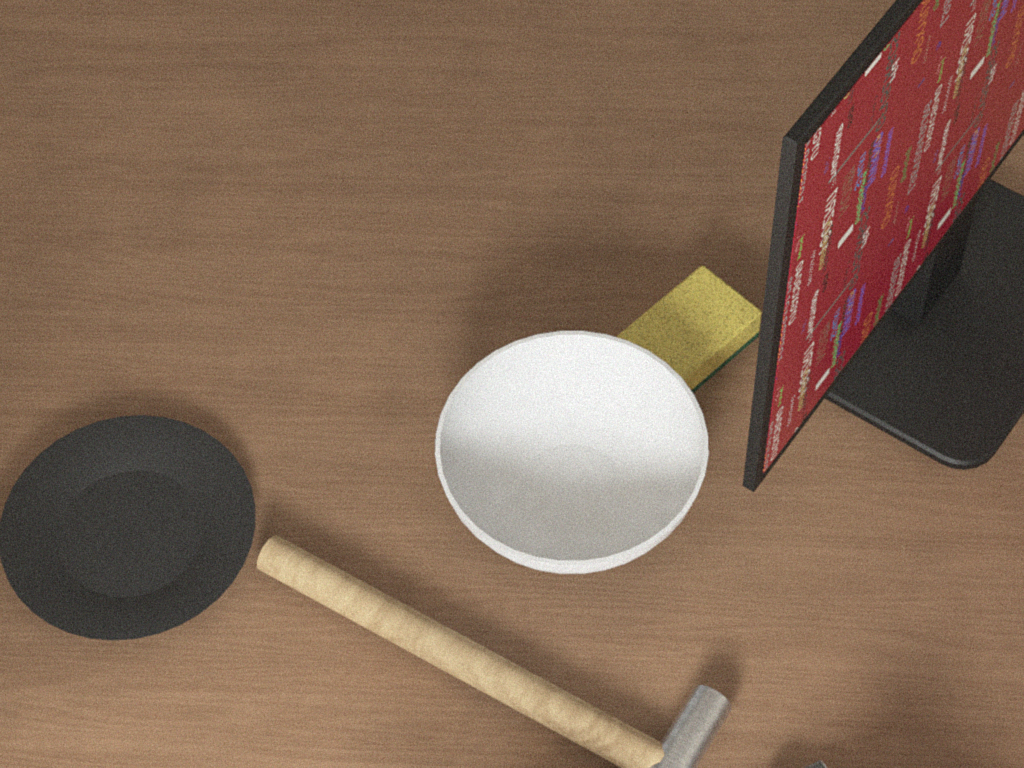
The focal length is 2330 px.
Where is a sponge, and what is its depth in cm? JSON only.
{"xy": [697, 327], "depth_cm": 155.9}
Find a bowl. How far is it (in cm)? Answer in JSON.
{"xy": [571, 451], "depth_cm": 154.1}
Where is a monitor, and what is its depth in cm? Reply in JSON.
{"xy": [893, 215], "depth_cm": 132.1}
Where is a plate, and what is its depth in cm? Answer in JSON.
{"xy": [127, 527], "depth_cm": 151.8}
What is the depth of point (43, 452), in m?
1.538
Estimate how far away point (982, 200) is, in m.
1.635
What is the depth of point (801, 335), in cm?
128.0
